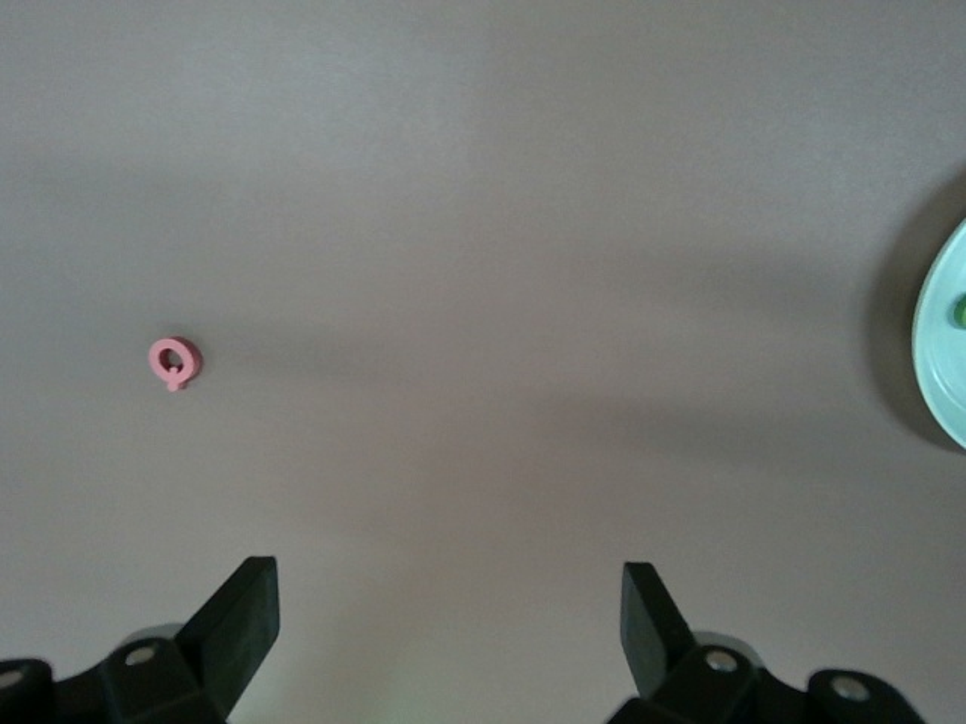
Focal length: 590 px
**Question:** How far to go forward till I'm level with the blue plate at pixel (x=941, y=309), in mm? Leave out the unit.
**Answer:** 178

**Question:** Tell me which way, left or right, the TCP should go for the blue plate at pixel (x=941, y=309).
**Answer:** right

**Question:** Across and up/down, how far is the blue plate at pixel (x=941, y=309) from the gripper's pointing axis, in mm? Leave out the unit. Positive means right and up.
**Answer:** (271, 81)

